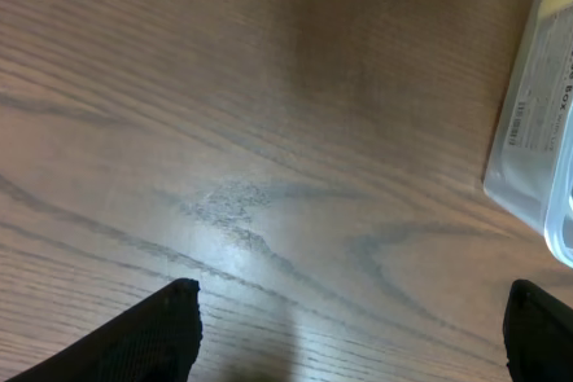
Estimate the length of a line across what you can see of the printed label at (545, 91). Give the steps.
Actual span ~ 7.6 cm
Opposite edges: (529, 149), (571, 5)
Span in pixels = sqrt((571 - 529)**2 + (149 - 5)**2) = 150 px
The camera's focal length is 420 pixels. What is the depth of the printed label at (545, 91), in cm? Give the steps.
Depth = focal length * actual span / span in pixels = 420 * 7.6 / 150 = 21.3 cm
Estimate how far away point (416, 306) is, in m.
0.287
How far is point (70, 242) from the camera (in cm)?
25.5
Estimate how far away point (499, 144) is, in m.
0.268
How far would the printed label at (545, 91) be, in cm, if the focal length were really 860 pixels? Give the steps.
Depth = focal length * actual span / span in pixels = 860 * 7.6 / 150 = 43.6 cm
